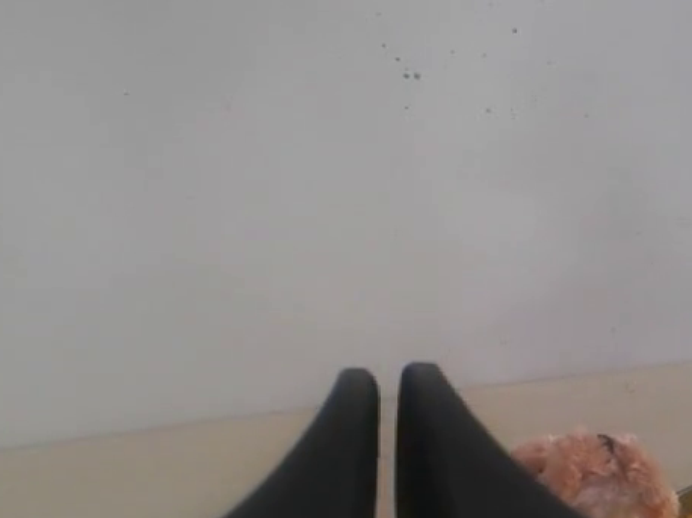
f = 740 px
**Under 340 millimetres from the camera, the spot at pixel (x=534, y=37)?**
No

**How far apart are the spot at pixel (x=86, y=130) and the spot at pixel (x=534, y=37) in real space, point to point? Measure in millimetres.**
406 millimetres

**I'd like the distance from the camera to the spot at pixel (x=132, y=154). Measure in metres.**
0.68 metres

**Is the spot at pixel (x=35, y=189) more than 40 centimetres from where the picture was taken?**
Yes

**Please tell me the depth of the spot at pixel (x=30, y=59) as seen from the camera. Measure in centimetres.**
66 centimetres

